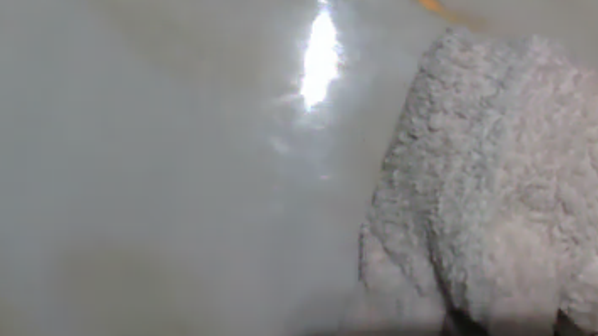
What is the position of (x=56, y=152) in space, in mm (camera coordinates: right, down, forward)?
(-78, -5, 256)

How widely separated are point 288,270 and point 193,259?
3.1cm

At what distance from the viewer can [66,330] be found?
25.4 cm

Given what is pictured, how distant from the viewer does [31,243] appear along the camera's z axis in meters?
0.255

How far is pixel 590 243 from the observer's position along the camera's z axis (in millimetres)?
168

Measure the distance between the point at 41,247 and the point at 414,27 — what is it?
0.141m

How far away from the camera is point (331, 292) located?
0.828ft

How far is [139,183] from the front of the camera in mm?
255

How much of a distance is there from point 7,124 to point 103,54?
37mm

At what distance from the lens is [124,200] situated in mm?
255

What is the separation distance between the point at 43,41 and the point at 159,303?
9.3 centimetres

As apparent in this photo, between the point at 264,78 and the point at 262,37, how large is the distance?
0.53 inches

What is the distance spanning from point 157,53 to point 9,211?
0.069 metres

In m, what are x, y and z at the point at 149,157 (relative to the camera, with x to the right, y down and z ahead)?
(-0.048, -0.003, 0.255)

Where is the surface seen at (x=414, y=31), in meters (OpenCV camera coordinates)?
(0.039, -0.046, 0.255)

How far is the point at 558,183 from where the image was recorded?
0.170m

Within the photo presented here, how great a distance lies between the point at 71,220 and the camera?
10.04 inches

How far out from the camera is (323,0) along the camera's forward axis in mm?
256
